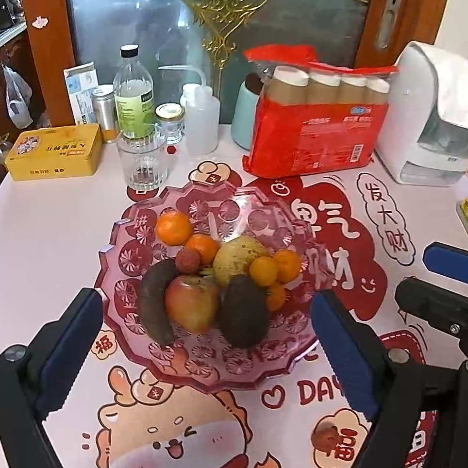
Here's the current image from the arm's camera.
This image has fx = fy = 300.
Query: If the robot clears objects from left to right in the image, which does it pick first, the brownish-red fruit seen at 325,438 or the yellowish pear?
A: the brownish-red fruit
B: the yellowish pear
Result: B
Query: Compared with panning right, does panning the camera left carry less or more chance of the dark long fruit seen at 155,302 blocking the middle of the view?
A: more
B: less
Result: A
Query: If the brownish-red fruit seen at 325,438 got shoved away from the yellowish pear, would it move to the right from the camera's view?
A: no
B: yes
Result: B
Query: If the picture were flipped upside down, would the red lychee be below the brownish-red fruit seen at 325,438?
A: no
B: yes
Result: B
